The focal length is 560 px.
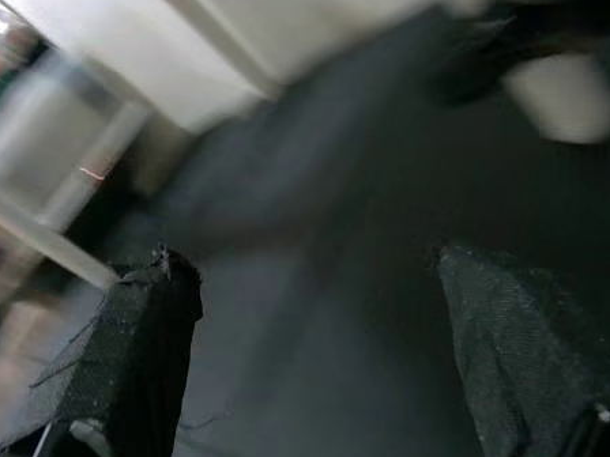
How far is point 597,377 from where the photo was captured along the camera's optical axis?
2.51 inches

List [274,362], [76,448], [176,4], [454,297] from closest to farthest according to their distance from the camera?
[76,448] < [454,297] < [274,362] < [176,4]

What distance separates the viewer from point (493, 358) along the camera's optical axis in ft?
0.264

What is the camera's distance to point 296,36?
2.735 feet

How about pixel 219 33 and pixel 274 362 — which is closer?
pixel 274 362

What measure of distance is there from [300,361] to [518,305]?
293mm

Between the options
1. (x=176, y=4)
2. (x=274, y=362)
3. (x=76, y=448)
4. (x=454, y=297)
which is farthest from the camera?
(x=176, y=4)

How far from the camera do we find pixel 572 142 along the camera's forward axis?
30.4 cm

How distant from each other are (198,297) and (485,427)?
5.3cm

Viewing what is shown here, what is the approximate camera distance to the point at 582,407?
0.063 m

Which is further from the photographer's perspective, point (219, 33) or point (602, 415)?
point (219, 33)

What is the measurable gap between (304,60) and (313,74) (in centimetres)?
2.7

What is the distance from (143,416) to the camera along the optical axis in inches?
2.75

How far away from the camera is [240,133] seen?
92.2 centimetres

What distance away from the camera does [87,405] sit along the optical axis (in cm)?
6.2

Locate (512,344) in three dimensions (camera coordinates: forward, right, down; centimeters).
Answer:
(7.6, 2.8, 1.6)

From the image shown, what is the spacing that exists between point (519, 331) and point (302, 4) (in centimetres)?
79.6

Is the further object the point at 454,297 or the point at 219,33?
the point at 219,33

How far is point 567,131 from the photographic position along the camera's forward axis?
304 millimetres

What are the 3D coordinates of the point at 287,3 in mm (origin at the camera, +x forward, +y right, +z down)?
(803, -26, -330)

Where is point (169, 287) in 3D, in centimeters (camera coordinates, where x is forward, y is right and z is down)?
(8.6, -2.1, 0.9)

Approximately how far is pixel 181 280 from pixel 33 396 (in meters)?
0.032
